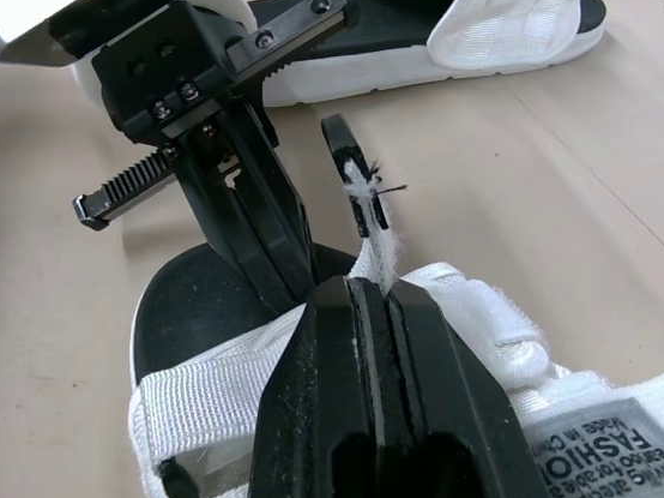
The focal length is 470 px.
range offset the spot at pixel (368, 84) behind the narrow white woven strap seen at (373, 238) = 15.4 cm
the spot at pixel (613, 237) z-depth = 21.3 cm
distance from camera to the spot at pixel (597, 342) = 17.8 cm
